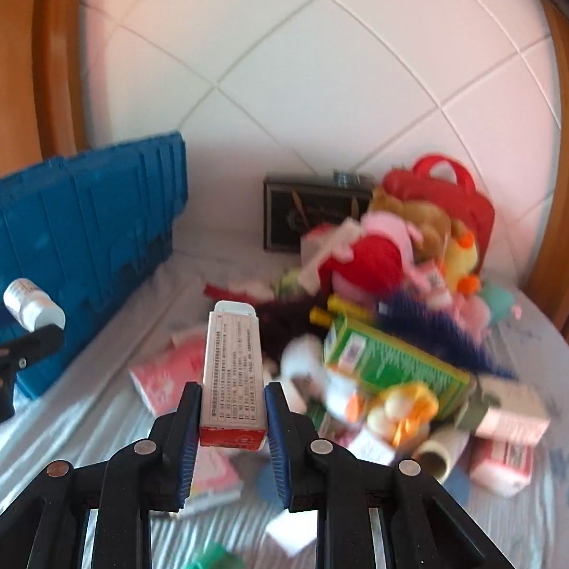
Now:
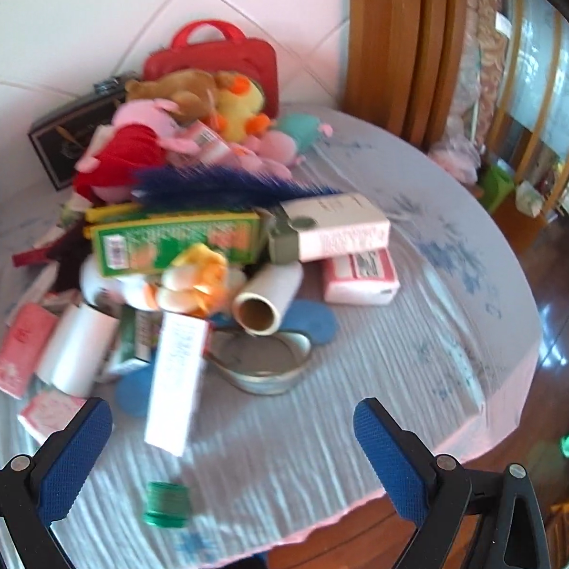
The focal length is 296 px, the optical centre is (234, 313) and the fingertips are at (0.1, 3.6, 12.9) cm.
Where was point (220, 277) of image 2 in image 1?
[422, 421]
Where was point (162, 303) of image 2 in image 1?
[371, 421]
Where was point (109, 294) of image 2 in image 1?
[311, 383]
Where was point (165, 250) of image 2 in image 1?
[389, 374]
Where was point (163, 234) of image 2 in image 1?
[397, 360]
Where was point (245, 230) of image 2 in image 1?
[454, 389]
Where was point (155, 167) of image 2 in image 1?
[397, 289]
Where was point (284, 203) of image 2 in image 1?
[479, 375]
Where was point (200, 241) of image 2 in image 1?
[421, 382]
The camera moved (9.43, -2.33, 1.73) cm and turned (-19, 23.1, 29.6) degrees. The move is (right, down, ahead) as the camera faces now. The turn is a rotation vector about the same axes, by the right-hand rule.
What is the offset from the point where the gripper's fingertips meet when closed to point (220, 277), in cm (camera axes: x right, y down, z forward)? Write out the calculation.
Same point in image 1: (422, 421)
Lens distortion: too large to triangulate
Estimated depth ≈ 25.8 cm
Right of the camera = (x - centre x) × depth / focal length = (220 - 234) × 25.8 / 296 = -1.2 cm
Down from the camera = (y - centre y) × depth / focal length = (277 - 313) × 25.8 / 296 = -3.1 cm
Offset = (right, down, depth) - fingertips = (-1.2, -3.1, 25.8) - (0.1, 3.6, 12.9) = (-1.3, -6.7, 12.9) cm
Would closing now pinch that exact spot? no
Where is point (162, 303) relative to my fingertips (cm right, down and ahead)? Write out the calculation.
Same point in image 1: (371, 421)
Lens distortion: too large to triangulate
Estimated depth ≈ 25.3 cm
Right of the camera ≈ -6.3 cm
Down from the camera ≈ -0.9 cm
Offset = (right, down, depth) - fingertips = (-6.3, -0.9, 25.3) - (0.1, 3.6, 12.9) = (-6.4, -4.5, 12.4) cm
Would closing now pinch that exact spot? no
